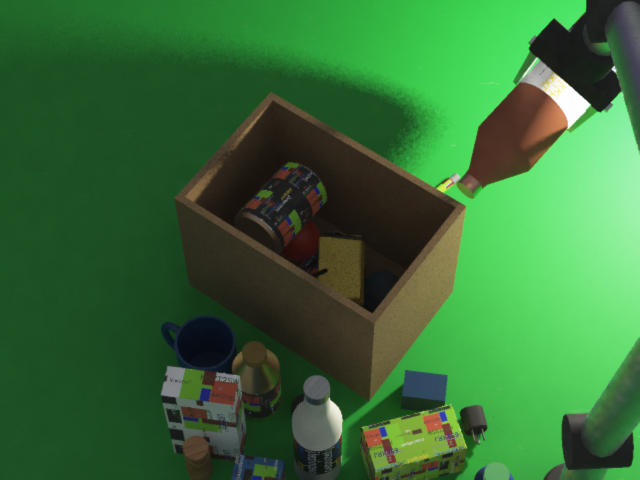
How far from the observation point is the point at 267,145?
1.885m

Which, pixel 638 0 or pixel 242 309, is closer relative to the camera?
pixel 638 0

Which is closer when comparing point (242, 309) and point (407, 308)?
point (407, 308)

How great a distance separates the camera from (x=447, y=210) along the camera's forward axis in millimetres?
1753

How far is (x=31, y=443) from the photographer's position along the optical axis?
181.4cm

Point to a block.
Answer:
(423, 391)

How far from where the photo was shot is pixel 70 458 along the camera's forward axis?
1.803 m

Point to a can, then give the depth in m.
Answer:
(282, 206), 1.784 m

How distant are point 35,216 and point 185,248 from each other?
10.72 inches

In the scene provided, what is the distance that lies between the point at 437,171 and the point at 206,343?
431mm

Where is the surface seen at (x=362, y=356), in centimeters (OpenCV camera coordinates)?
(5.3, 14.4, 174.7)

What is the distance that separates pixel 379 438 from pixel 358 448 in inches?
3.12

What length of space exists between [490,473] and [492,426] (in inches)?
5.91

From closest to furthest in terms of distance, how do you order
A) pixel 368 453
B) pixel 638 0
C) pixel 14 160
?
pixel 638 0 < pixel 368 453 < pixel 14 160

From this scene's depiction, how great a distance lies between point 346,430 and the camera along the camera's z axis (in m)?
1.821

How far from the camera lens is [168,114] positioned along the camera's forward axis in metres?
2.079

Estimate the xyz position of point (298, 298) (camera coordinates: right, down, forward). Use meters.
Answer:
(-0.026, 0.072, 1.736)

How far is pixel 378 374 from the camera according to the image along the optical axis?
1806mm

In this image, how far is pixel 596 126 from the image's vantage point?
2.065 m
